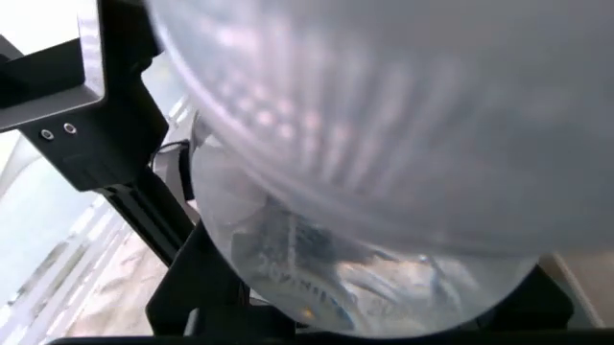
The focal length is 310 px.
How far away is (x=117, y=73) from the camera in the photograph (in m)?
0.22

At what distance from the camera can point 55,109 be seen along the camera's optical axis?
0.21 meters

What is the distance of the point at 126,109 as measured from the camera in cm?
23.2

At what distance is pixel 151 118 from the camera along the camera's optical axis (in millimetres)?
253

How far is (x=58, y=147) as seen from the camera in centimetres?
22.7

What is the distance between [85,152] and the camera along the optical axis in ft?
0.76

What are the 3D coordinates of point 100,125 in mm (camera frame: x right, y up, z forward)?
(-145, 33, 220)

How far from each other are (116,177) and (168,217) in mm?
63

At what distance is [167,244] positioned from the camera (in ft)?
1.01

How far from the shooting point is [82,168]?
23.8 centimetres

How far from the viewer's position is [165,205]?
0.947 ft

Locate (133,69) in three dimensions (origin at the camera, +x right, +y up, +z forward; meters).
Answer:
(-0.128, 0.077, 0.231)

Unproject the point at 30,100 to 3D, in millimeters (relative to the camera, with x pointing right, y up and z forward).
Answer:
(-187, 49, 210)

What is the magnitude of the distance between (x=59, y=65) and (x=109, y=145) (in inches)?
2.38
